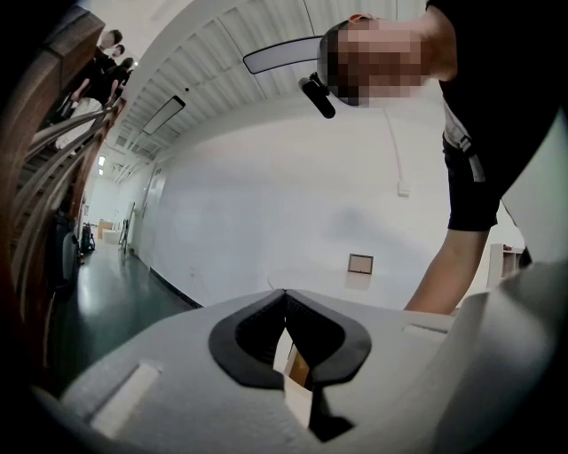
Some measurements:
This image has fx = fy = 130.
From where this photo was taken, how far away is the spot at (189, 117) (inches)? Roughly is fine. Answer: 66 inches
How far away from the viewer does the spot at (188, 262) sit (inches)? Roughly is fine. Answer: 52 inches
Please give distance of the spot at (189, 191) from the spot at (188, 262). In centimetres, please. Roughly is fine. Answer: 92 centimetres
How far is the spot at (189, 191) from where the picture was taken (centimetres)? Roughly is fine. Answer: 152 centimetres
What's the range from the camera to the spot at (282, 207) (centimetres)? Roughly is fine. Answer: 105 centimetres
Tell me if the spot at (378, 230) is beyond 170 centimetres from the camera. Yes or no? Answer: no
